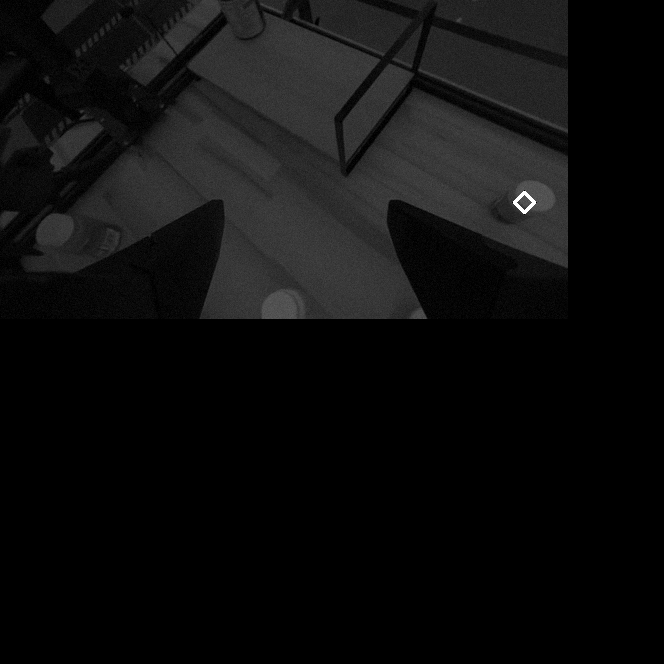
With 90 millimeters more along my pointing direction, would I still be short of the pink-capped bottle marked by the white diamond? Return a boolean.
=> true
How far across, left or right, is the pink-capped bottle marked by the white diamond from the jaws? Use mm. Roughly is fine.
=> 271 to the right
